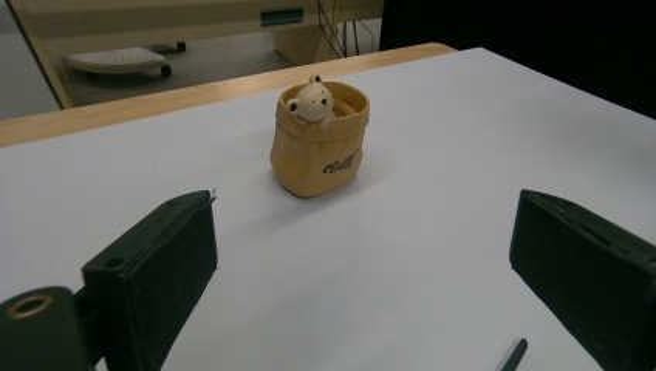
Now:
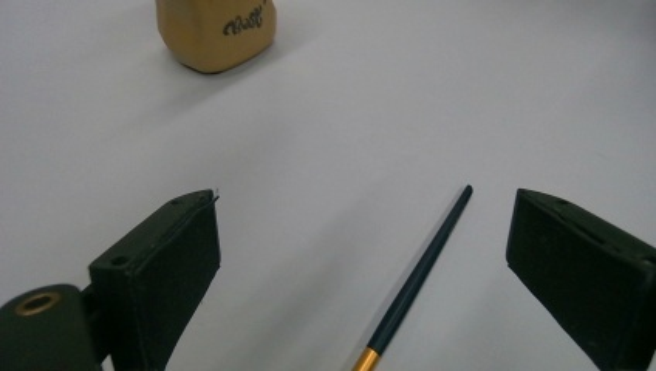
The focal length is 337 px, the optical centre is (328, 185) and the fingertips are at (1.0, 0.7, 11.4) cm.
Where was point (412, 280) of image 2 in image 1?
out of view
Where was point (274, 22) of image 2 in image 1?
[360, 162]
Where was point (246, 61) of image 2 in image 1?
[334, 190]
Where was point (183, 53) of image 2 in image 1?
[287, 180]
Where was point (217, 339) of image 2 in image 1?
out of view
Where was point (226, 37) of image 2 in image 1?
[324, 174]
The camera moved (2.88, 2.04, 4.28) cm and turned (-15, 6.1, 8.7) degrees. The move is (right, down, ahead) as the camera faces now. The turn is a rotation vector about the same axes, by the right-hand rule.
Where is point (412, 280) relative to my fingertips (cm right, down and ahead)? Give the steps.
In image 1: out of view, so can't triangulate
Depth by eye: about 16.4 cm
Right of the camera = (x - centre x) * depth / focal length = (412 - 328) * 16.4 / 337 = 4.1 cm
Down from the camera = (y - centre y) * depth / focal length = (280 - 185) * 16.4 / 337 = 4.6 cm
From the fingertips = (right, down, depth) - fingertips = (4.1, 4.6, 16.4) - (1.0, 0.7, 11.4) = (3.1, 3.9, 5.0) cm
Would the fingertips close on that exact spot? no
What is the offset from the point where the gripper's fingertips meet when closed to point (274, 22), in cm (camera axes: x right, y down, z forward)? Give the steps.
In image 1: (360, 162)
Lens distortion: small
With the camera's turn undone = (360, 162) rotated by (15, -6.1, -8.7) degrees = (314, 68)
Parallax in y = 68 - 22 = 46 px
Pixels from centre = 68 - 185 = -117 px
Depth = (focal length * move down - pixels from centre * move ahead) / parallax = (337 * 2.04 - (-117) * 4.28) / 46 = (687.48 - (-500.76)) / 46 = 1188.24 / 46 = 25.8 cm
Right of the camera: about -4.2 cm
Down from the camera: about -12.7 cm
From the fingertips = (right, down, depth) - fingertips = (-4.2, -12.7, 25.8) - (1.0, 0.7, 11.4) = (-5.2, -13.4, 14.4) cm
Would the fingertips close on that exact spot? no
